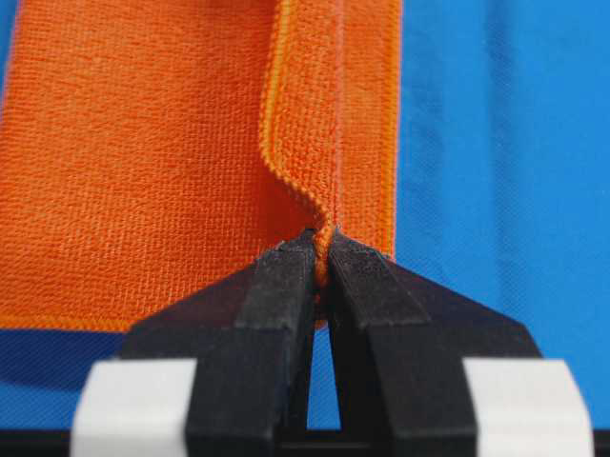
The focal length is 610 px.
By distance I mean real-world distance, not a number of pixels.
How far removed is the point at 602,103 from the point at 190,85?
15.7 cm

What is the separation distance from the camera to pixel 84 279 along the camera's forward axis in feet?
0.600

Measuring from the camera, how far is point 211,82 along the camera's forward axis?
198 millimetres

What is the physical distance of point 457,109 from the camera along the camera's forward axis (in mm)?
226

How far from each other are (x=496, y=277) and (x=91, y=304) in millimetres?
135

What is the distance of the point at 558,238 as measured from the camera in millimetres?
218

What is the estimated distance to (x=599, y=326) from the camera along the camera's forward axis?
0.701ft

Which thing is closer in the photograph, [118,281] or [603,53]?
[118,281]

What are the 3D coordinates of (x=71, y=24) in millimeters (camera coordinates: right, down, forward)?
(-73, -66, 198)

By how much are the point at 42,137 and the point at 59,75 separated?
0.84 inches

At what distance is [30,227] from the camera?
0.607 feet

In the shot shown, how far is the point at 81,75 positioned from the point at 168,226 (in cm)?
5.8

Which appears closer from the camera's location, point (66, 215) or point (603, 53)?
point (66, 215)

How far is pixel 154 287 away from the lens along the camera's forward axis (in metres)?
0.184

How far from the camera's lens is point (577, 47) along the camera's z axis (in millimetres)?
236

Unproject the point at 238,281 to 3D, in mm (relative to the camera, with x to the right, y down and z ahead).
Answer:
(-9, 10, 104)

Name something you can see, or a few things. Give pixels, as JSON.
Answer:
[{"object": "hem", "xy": [322, 249]}]
